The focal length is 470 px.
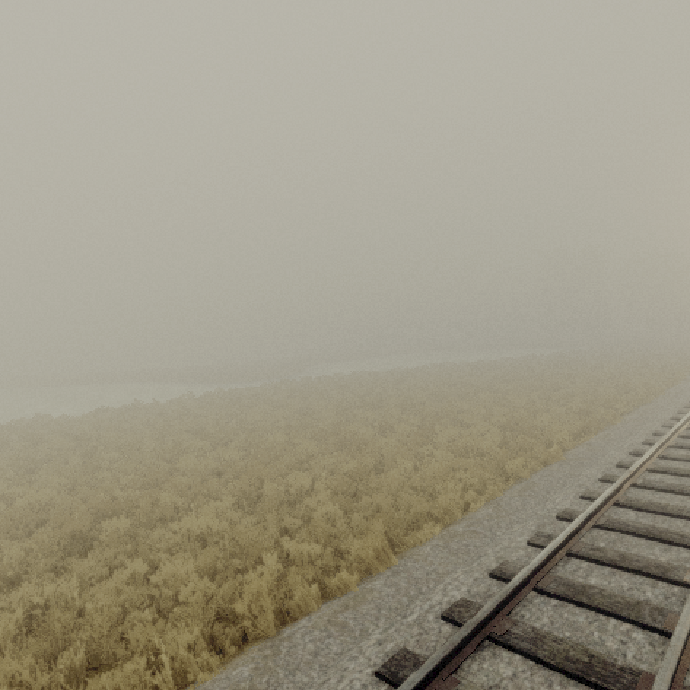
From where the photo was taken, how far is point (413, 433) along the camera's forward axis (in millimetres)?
14829

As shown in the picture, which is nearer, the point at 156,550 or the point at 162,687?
the point at 162,687

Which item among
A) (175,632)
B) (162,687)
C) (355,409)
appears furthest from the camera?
(355,409)

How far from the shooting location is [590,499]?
7796mm

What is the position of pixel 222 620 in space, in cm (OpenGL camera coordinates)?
(-169, -384, -630)

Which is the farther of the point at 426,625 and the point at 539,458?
the point at 539,458

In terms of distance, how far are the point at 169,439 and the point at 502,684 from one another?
1527 cm

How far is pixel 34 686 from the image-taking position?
15.5ft

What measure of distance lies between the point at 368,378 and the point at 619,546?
2623cm

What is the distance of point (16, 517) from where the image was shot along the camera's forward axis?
9.80 m

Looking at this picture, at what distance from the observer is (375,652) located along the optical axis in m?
4.45

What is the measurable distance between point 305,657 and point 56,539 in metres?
5.90

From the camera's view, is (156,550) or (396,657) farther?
(156,550)

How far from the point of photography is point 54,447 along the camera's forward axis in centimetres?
1694

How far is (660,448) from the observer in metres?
10.2

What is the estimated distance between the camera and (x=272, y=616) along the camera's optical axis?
17.5 ft

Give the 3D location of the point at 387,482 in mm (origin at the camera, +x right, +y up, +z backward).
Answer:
(958, -3120, -10299)

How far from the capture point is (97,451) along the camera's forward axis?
50.2 ft

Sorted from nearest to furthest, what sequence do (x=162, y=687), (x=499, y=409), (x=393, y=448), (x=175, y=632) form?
(x=162, y=687), (x=175, y=632), (x=393, y=448), (x=499, y=409)

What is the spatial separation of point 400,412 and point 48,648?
1475 cm

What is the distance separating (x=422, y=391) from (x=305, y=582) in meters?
18.5

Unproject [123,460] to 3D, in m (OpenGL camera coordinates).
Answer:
(-6.73, -3.57, -14.17)

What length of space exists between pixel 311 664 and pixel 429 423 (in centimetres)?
1298
